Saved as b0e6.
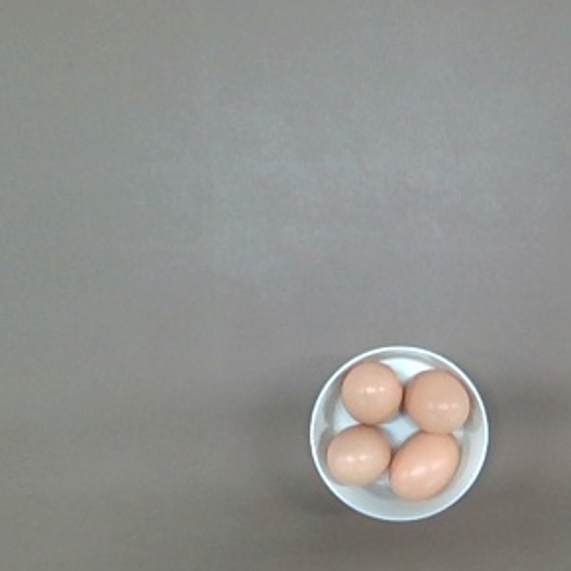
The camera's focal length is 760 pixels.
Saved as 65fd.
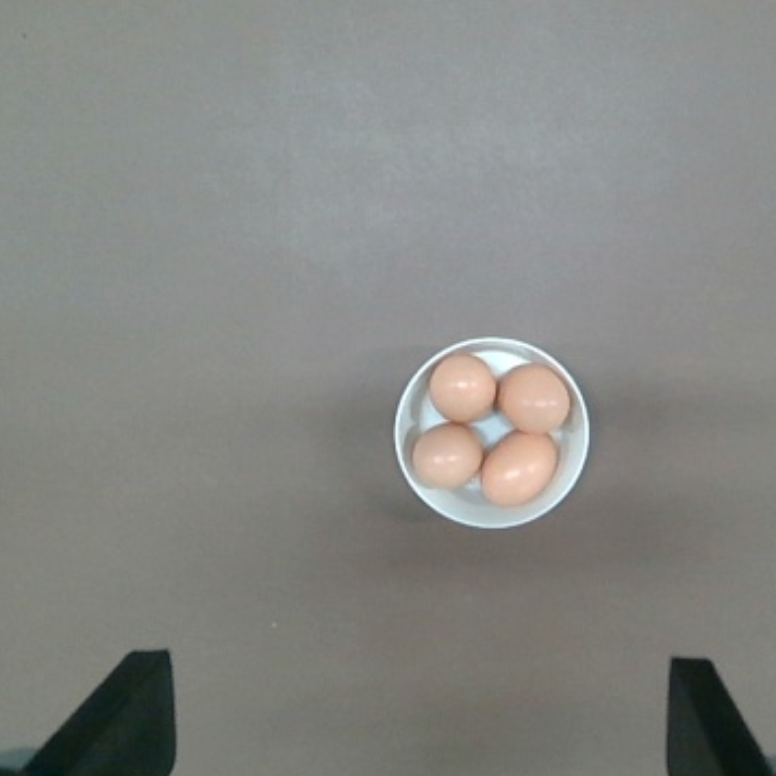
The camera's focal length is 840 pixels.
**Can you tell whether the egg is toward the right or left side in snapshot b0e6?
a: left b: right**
b

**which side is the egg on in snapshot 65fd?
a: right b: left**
a

